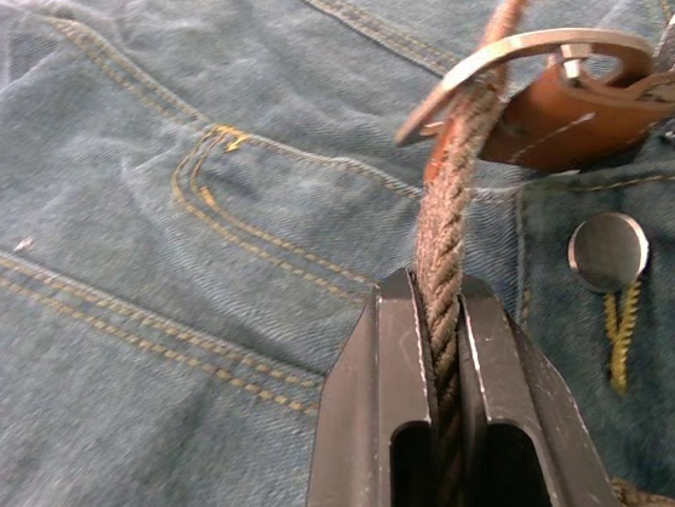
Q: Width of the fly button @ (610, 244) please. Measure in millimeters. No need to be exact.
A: Around 16 mm, I'd say.
